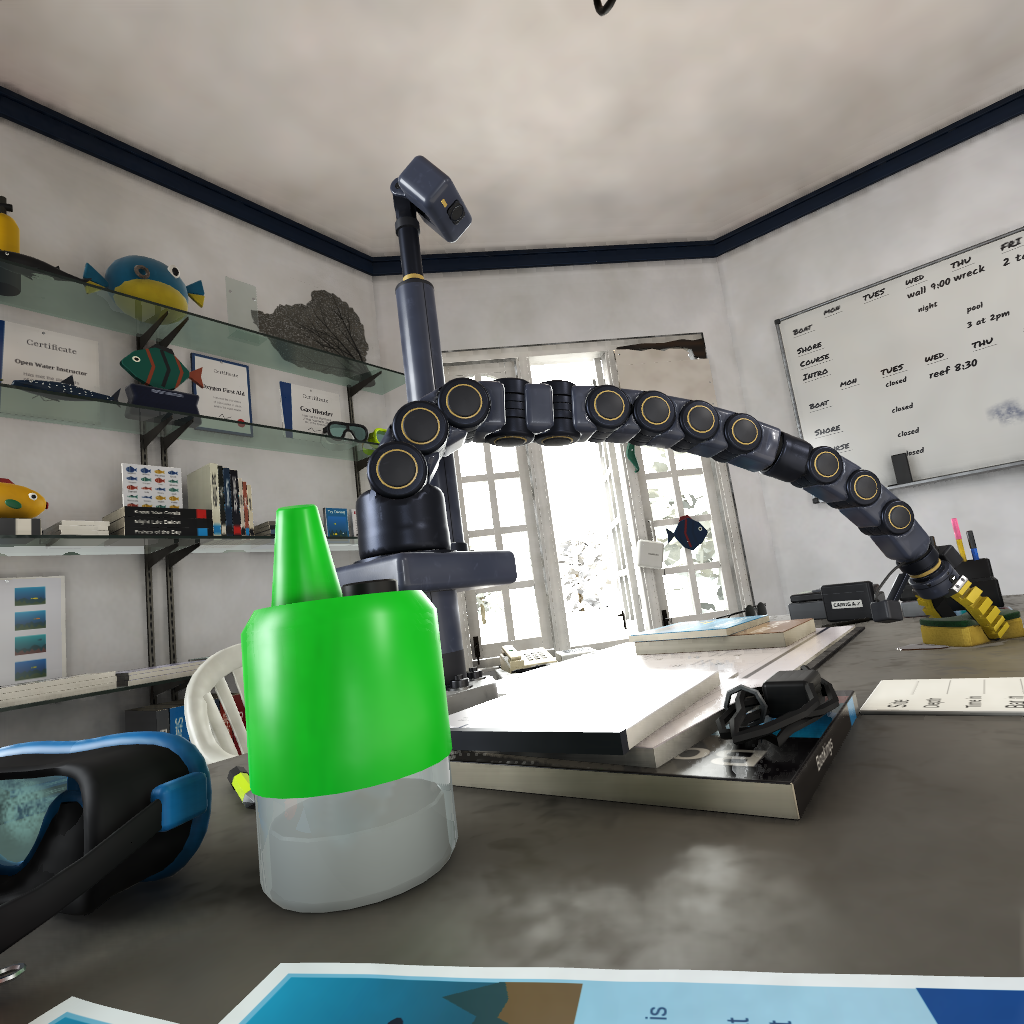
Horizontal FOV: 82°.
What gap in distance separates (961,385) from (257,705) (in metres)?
2.92

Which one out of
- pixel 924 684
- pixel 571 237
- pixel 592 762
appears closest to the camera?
pixel 592 762

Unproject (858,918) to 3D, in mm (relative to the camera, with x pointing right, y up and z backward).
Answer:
(120, -140, -204)

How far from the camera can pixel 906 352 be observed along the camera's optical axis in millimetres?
2503

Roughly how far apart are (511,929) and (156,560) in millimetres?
1875

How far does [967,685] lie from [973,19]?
2.56 m

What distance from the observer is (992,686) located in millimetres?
483

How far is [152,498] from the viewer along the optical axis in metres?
1.74

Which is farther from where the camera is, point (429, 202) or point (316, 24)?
point (316, 24)

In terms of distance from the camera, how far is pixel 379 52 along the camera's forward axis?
1790 millimetres

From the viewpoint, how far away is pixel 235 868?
32.3 cm

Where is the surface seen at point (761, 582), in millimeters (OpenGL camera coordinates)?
(1174, -332, -2781)

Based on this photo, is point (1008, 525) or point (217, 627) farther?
point (1008, 525)

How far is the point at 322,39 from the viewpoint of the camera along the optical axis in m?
1.73

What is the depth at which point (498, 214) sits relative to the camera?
2606 millimetres

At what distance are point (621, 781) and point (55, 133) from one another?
2.49 meters

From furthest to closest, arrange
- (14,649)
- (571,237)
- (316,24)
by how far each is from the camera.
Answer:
1. (571,237)
2. (316,24)
3. (14,649)

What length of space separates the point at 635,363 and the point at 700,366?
1.088 ft

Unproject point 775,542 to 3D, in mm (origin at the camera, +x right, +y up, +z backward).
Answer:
(1255, -145, -2814)

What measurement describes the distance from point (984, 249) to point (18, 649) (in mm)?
3553

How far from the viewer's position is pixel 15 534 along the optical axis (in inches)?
53.41

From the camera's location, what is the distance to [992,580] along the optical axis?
3.494ft

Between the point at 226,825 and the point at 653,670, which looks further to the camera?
the point at 653,670
